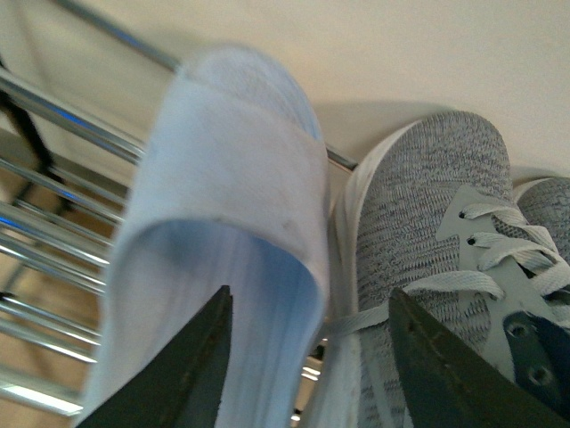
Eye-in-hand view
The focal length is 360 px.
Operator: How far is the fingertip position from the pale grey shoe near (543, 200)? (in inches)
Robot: Distance is 7.9in.
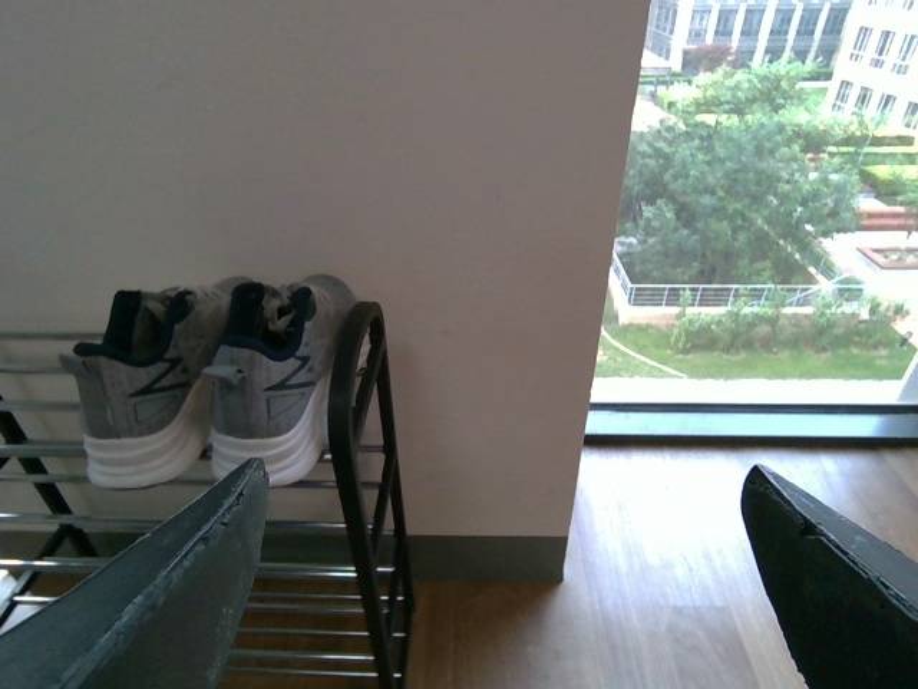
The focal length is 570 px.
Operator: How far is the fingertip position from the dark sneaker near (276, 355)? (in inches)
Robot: Distance is 13.5in.
